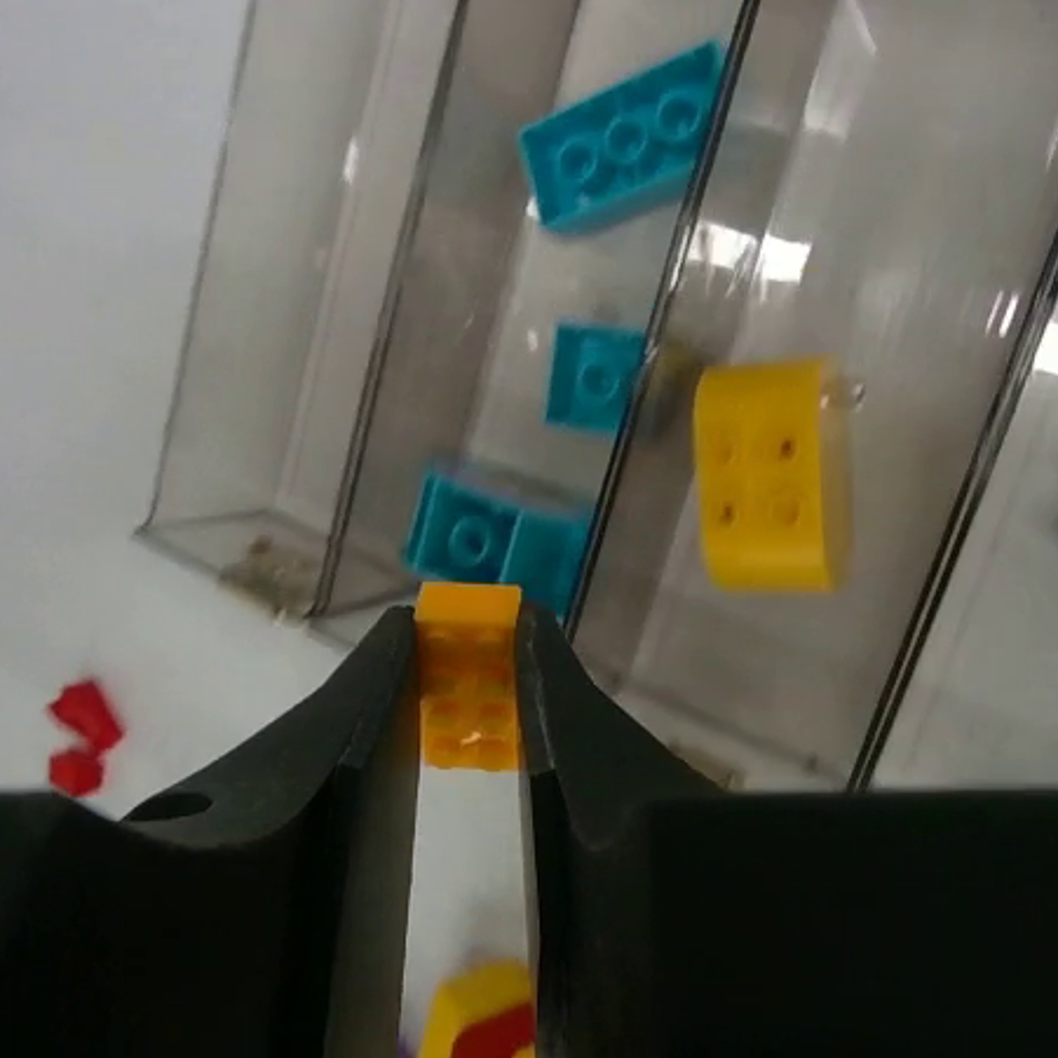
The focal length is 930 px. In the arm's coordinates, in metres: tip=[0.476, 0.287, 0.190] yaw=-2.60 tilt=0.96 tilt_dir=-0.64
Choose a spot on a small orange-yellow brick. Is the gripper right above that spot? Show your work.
Small orange-yellow brick: pixel (468, 681)
Where the gripper would land: (471, 623)
Gap right in the picture ≈ -0.001 m
Gap up in the picture ≈ -0.009 m
Picture right, in the arm's axes = (cos(yaw), sin(yaw)) = (cos(-2.60), sin(-2.60)) = (-0.857, -0.516)
Picture up, in the arm's axes = (-sin(yaw), cos(yaw)) = (0.516, -0.857)
Move = gap right · picture right + gap up · picture up = -0.001 · (-0.857, -0.516) + (-0.009) · (0.516, -0.857) = (-0.004, 0.008) m
New position = tip + move = (0.476, 0.287) + (-0.004, 0.008) = (0.472, 0.295) m
Length of the move = √((-0.004)² + 0.008²) = 0.009 m
Lined up (within 0.02 m)? 0.009 < 0.02, so yes
